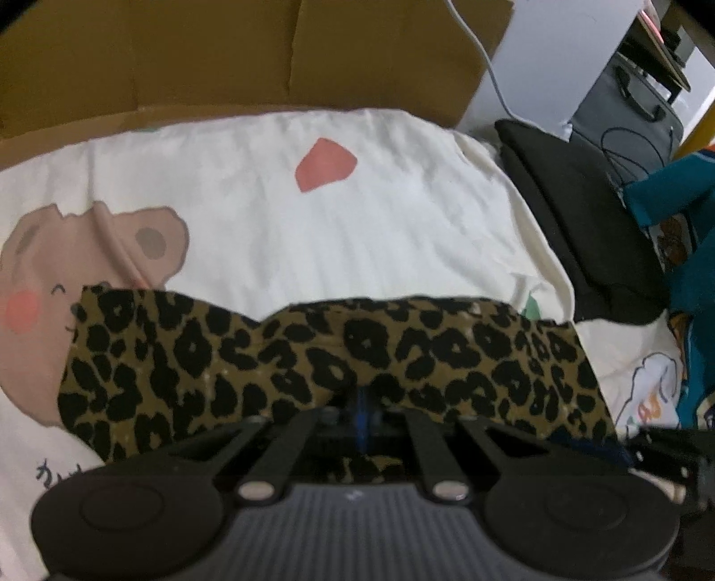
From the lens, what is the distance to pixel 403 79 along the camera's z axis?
0.301 m

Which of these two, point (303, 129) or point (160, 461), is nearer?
point (160, 461)

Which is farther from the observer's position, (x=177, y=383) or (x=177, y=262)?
(x=177, y=262)

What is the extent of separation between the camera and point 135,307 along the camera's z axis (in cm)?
15.0

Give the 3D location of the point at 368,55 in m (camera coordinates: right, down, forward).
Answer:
(0.011, -0.284, 0.274)

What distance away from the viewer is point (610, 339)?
0.802 ft

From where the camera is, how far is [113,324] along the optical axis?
0.473ft

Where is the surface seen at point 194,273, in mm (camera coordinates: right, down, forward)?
(-105, -27, 189)

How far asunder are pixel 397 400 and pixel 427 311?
50mm

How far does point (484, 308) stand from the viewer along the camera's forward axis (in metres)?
0.181

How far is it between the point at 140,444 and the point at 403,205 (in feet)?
0.810

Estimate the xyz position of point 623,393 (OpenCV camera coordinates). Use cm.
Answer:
(23.4, 6.9, 21.2)

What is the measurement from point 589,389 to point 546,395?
57 millimetres

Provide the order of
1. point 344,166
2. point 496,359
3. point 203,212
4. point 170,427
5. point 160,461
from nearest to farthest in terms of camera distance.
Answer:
point 160,461 < point 170,427 < point 496,359 < point 203,212 < point 344,166

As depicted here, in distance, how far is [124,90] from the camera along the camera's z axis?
9.81 inches

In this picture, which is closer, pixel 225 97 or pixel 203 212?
pixel 203 212

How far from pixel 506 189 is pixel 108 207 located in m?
0.362

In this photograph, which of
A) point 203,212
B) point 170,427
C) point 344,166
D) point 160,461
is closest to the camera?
point 160,461

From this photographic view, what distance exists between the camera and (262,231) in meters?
0.216

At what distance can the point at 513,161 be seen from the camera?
0.308 metres

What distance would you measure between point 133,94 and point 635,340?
25.56 inches

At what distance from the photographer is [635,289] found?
26.3cm

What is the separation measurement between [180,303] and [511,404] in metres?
0.185
